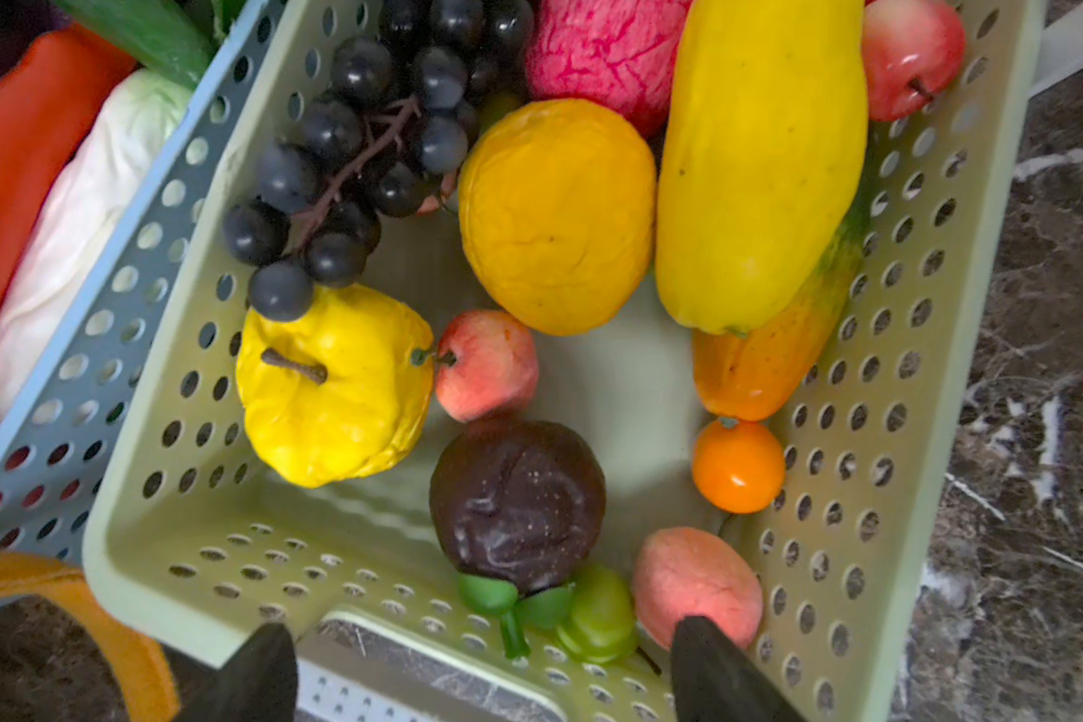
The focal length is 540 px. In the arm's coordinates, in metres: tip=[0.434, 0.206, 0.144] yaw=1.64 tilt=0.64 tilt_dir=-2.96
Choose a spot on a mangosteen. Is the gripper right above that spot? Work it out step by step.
Mangosteen: at (516, 504)
Spot straight below the gripper: (499, 558)
Gap right in the image ≈ 0.006 m
Gap up in the image ≈ 0.015 m
Image right, in the arm's axes = (cos(yaw), sin(yaw)) = (cos(1.64), sin(1.64)) = (-0.069, 0.998)
Image up, in the arm's axes = (-sin(yaw), cos(yaw)) = (-0.998, -0.069)
Move = gap right × image right + gap up × image up = 0.006 × (-0.069, 0.998) + 0.015 × (-0.998, -0.069) = (-0.015, 0.005) m
Target = tip + move = (0.434, 0.206) + (-0.015, 0.005) = (0.419, 0.211) m
Length of the move = √((-0.015)² + 0.005²) = 0.016 m
Lined up (within 0.02 m)? 0.016 < 0.02, so yes
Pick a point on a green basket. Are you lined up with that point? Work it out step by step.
Green basket: at (948, 215)
Spot straight below the gripper: (499, 558)
Gap right in the image ≈ 0.138 m
Gap up in the image ≈ 0.095 m
Image right, in the arm's axes = (cos(yaw), sin(yaw)) = (cos(1.64), sin(1.64)) = (-0.069, 0.998)
Image up, in the arm's axes = (-sin(yaw), cos(yaw)) = (-0.998, -0.069)
Move = gap right × image right + gap up × image up = 0.138 × (-0.069, 0.998) + 0.095 × (-0.998, -0.069) = (-0.104, 0.131) m
Target = tip + move = (0.434, 0.206) + (-0.104, 0.131) = (0.330, 0.337) m
Length of the move = √((-0.104)² + 0.131²) = 0.167 m
Lined up (within 0.02 m)? 0.167 ≥ 0.02, so no
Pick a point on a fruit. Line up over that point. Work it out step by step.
Fruit: at (556, 215)
Spot straight below the gripper: (499, 558)
Gap right in the image ≈ 0.020 m
Gap up in the image ≈ 0.095 m
Image right, in the arm's axes = (cos(yaw), sin(yaw)) = (cos(1.64), sin(1.64)) = (-0.069, 0.998)
Image up, in the arm's axes = (-sin(yaw), cos(yaw)) = (-0.998, -0.069)
Move = gap right × image right + gap up × image up = 0.020 × (-0.069, 0.998) + 0.095 × (-0.998, -0.069) = (-0.096, 0.013) m
Target = tip + move = (0.434, 0.206) + (-0.096, 0.013) = (0.338, 0.219) m
Length of the move = √((-0.096)² + 0.013²) = 0.097 m
Lined up already (within 0.02 m)? 0.097 ≥ 0.02, so no
